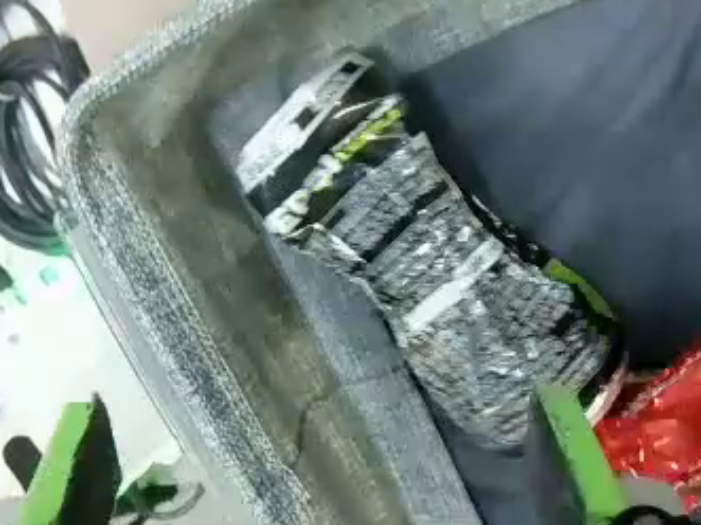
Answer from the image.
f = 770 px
- In terms of distance to the camera, which is greater: the spot at pixel (640, 221) or the spot at pixel (111, 405)?
= spot at pixel (111, 405)
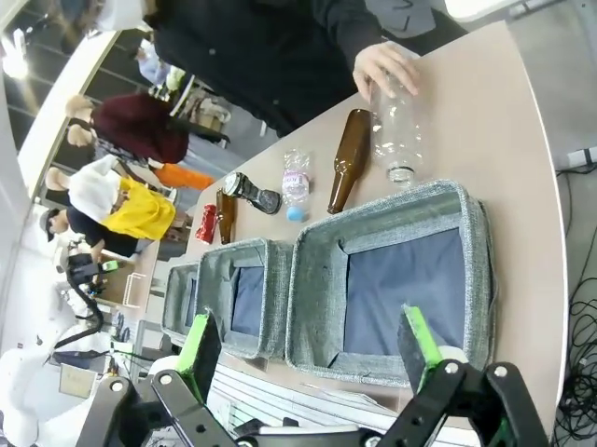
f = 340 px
- In terms of distance to the camera, which is greater: the Can basket @ (312, 280) or the spot at pixel (294, 364)?
= Can basket @ (312, 280)
